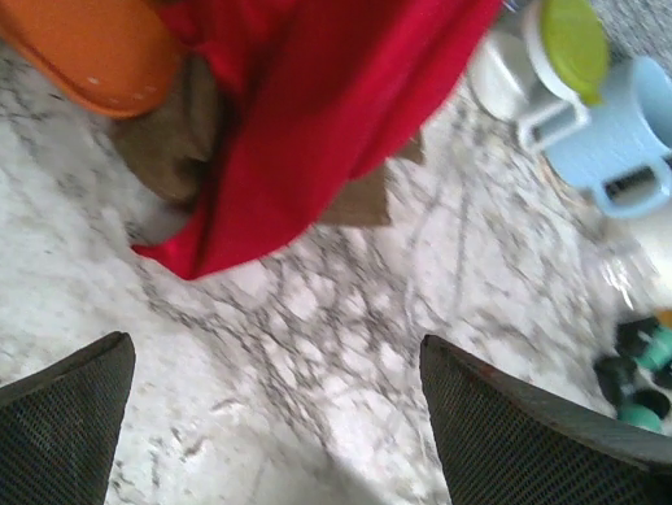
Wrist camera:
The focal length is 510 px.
To reach the orange tray at (82, 24) from the image centre, should the gripper move towards or away from the image's right edge? away from
If the camera pans steadily, which direction, left or right, keeps the orange tray at (82, 24) in view the longest? left
